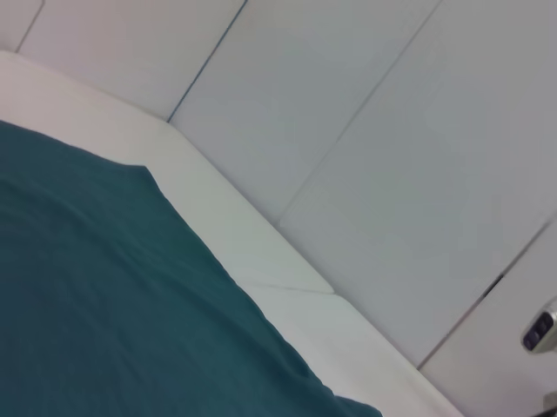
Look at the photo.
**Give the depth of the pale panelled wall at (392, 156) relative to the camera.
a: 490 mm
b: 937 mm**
b

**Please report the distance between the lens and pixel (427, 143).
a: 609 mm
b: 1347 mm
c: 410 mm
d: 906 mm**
d

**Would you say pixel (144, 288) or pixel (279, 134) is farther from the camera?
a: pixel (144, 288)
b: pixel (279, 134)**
b

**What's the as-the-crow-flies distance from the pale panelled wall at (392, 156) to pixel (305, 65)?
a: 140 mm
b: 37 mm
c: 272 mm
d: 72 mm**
c

